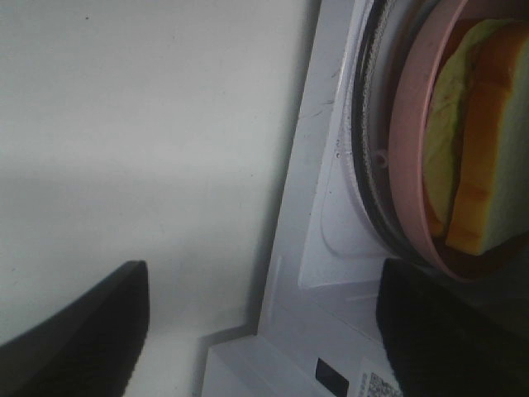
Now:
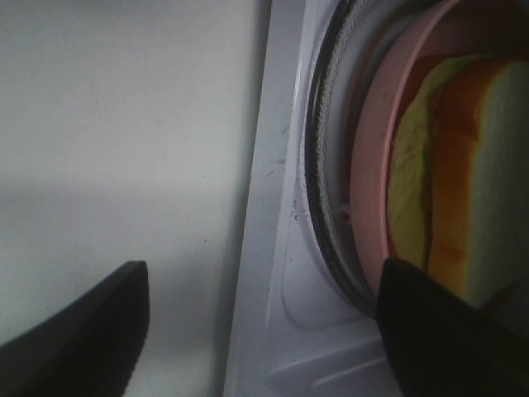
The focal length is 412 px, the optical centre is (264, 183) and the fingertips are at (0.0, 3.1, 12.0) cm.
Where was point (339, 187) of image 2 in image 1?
[377, 133]
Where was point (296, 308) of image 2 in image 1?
[331, 237]
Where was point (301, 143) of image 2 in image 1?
[348, 87]
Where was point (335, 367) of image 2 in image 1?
[364, 291]
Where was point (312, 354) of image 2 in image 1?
[342, 278]
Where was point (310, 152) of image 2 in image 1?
[357, 94]
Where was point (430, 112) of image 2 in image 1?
[467, 66]
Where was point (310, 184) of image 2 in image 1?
[354, 124]
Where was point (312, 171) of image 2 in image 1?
[357, 112]
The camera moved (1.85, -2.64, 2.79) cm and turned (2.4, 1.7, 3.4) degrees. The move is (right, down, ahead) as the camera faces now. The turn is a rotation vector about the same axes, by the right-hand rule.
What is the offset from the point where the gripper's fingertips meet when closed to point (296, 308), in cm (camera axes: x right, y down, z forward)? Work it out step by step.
In image 1: (331, 237)
Lens distortion: small
Corrected for the turn = (331, 237) rotated by (-2.4, -1.7, -3.4) degrees = (322, 251)
Parallax in y = 251 − 308 = -57 px
Pixels from centre = 251 − 183 = 68 px
Depth = (focal length × move down − pixels from centre × move ahead) ÷ parallax = (412 × (-2.64) − 68 × 2.79) ÷ (-57) = (-1087.68 − 189.72) ÷ (-57) = -1277.4 ÷ (-57) = 22.4 cm
Right of the camera = (x − centre x) × depth ÷ focal length = (296 − 264) × 22.4 ÷ 412 = 1.7 cm
Down from the camera = (y − centre y) × depth ÷ focal length = (308 − 183) × 22.4 ÷ 412 = 6.8 cm
Offset = (right, down, depth) − fingertips = (1.7, 6.8, 22.4) − (0.0, 3.1, 12.0) = (1.7, 3.7, 10.4) cm
Is that point where the fingertips would close? no
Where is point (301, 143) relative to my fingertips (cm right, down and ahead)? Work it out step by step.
In image 1: (348, 87)
Lens distortion: small
Corrected for the turn = (348, 87) rotated by (-2.4, -1.7, -3.4) degrees = (329, 101)
Parallax in y = 101 − 143 = -42 px
Pixels from centre = 101 − 183 = -82 px
Depth = (focal length × move down − pixels from centre × move ahead) ÷ parallax = (412 × (-2.64) − (-82) × 2.79) ÷ (-42) = (-1087.68 − (-228.78)) ÷ (-42) = -858.9 ÷ (-42) = 20.4 cm
Right of the camera = (x − centre x) × depth ÷ focal length = (301 − 264) × 20.4 ÷ 412 = 1.8 cm
Down from the camera = (y − centre y) × depth ÷ focal length = (143 − 183) × 20.4 ÷ 412 = -2.0 cm
Offset = (right, down, depth) − fingertips = (1.8, -2.0, 20.4) − (0.0, 3.1, 12.0) = (1.8, -5.1, 8.4) cm
Is that point where the fingertips would close? no
